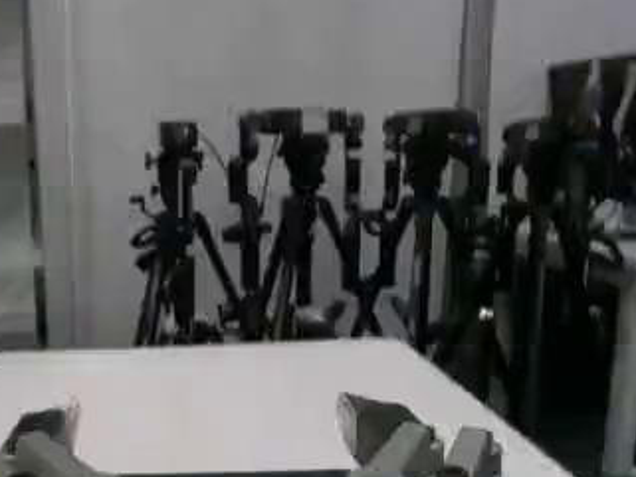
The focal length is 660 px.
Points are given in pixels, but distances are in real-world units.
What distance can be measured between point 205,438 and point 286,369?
0.18m

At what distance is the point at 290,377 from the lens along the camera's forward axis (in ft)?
2.18

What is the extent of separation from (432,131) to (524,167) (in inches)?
10.03

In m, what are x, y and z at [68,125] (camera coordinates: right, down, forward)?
(-0.596, -0.272, 1.511)

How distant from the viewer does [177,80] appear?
1.67m

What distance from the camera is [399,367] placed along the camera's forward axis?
2.317 ft

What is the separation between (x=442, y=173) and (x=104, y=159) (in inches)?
32.02

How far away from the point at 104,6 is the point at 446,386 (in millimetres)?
1345

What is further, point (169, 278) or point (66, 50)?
point (66, 50)

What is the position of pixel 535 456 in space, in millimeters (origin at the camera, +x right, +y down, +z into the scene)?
(161, 164, 518)

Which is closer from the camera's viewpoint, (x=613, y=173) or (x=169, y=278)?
(x=169, y=278)

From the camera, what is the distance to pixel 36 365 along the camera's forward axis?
660mm

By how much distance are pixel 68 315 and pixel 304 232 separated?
2.117 ft

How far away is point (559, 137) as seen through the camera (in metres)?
1.46

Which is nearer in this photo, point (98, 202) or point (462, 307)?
point (462, 307)

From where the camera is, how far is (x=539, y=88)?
1972mm

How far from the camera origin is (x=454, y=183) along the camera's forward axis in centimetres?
146.9

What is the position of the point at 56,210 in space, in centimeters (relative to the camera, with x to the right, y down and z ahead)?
(-60.8, -6.7, 145.8)

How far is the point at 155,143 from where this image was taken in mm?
1656

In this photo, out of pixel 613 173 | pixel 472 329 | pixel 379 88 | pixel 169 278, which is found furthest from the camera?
pixel 379 88

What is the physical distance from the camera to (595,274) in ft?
4.75

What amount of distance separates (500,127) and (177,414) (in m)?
1.58

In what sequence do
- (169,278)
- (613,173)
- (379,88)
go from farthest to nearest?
(379,88), (613,173), (169,278)
